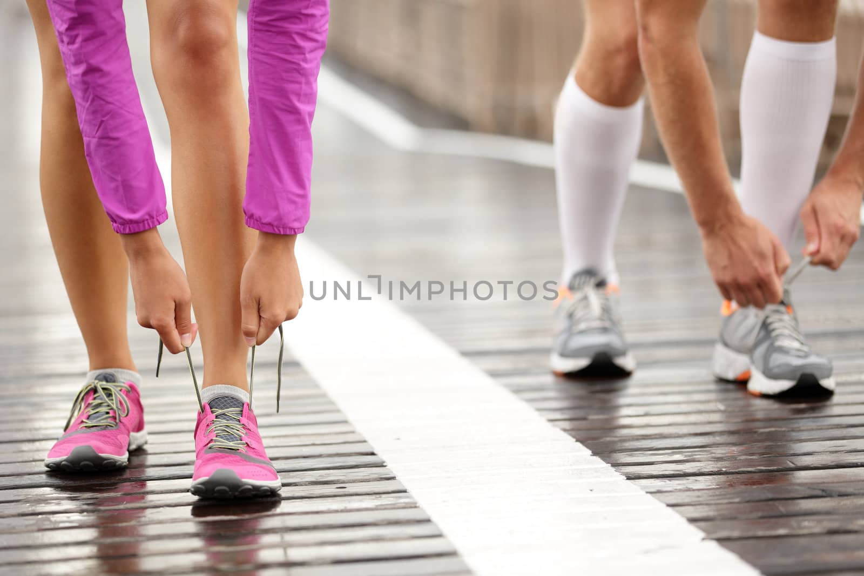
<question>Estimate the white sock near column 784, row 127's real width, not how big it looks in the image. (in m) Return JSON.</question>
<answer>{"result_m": 0.11}</answer>
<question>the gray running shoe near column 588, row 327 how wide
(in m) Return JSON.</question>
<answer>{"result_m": 0.09}</answer>
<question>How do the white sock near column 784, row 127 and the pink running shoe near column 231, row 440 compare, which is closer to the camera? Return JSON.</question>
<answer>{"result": "pink running shoe"}</answer>
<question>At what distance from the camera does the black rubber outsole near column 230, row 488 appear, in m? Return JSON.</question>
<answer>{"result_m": 1.82}</answer>
